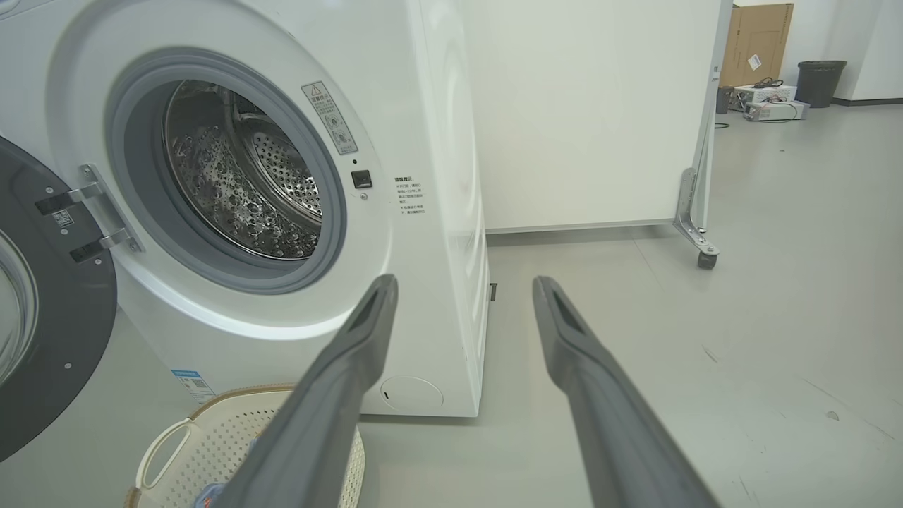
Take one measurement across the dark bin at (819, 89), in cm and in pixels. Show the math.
Real size ≈ 27.5 cm
Edge pixels: (818, 107), (822, 61)
Apparent size = sqrt((822 - 818)^2 + (107 - 61)^2) = 46 px
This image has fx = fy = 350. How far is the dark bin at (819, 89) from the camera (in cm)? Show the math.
Depth = focal length * real size / apparent size = 350 * 27.5 / 46 = 209.2 cm
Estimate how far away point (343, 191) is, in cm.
42.0
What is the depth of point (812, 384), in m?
0.58
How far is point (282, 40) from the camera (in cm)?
33.7
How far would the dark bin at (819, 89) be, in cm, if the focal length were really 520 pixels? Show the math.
Depth = focal length * real size / apparent size = 520 * 27.5 / 46 = 310.9 cm
